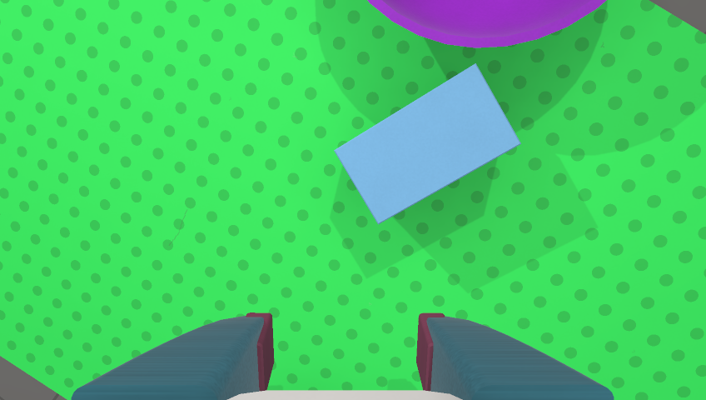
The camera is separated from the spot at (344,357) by 200 millimeters.
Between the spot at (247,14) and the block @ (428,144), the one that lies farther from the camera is the spot at (247,14).
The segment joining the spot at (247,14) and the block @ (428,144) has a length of 95 millimeters.
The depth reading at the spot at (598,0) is 133 millimeters.
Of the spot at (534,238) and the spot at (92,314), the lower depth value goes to the spot at (534,238).
